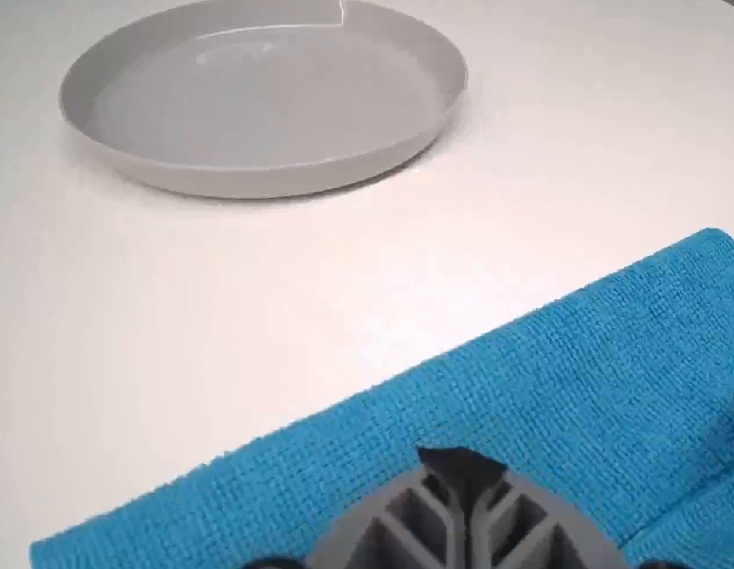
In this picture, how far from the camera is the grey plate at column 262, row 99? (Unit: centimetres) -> 28.0 cm.
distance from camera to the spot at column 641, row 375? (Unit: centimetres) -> Estimated at 15.8 cm.
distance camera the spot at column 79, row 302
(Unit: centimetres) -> The camera is 18.9 cm from the spot at column 79, row 302.
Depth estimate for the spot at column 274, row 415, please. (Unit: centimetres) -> I'd say 15.7 cm.
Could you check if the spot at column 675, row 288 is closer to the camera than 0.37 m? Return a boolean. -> true
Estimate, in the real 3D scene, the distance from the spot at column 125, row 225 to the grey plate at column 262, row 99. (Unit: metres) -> Best guess: 0.100 m.
